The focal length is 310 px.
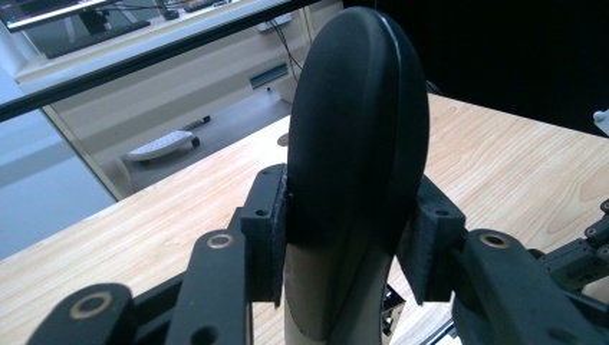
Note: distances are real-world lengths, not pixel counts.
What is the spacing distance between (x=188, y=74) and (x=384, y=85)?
4.921 feet

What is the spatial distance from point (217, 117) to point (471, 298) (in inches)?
91.44

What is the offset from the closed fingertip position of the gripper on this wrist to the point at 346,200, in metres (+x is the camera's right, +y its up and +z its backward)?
(0.000, 0.001, 0.038)

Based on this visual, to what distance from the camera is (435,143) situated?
1.451 ft

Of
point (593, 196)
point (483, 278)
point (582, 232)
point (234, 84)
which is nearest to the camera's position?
point (483, 278)

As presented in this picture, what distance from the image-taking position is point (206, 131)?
2105mm

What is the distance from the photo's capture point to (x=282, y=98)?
221.1 cm

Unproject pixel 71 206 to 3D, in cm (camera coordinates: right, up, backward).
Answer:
(-98.1, -14.3, -129.6)

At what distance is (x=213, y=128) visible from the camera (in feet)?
6.921

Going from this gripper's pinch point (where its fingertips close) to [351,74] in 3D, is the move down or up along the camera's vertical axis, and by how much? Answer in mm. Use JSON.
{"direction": "up", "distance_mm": 31}

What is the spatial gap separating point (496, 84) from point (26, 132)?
173.7 centimetres

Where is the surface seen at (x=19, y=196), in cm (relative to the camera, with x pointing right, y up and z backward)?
(-109.5, -9.2, -118.6)

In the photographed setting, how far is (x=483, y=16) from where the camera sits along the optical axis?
1.072m

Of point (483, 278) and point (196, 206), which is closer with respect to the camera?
point (483, 278)

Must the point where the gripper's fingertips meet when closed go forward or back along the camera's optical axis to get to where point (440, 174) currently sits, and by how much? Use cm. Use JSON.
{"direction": "forward", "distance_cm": 27.6}

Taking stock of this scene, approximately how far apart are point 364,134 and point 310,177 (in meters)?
0.023

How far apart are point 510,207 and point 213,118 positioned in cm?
216.2

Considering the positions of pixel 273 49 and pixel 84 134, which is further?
pixel 273 49

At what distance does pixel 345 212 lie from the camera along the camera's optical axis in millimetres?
76

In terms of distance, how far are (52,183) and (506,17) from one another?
5.779ft

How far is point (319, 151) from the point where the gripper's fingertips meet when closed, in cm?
3.4

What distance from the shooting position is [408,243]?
0.087 m

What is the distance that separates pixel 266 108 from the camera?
7.173 feet

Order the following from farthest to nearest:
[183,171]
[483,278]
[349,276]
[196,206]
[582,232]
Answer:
[183,171]
[196,206]
[582,232]
[349,276]
[483,278]

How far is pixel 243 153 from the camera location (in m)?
0.554

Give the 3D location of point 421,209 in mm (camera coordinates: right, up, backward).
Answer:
(29, -9, -79)

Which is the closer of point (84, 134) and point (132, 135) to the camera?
point (84, 134)
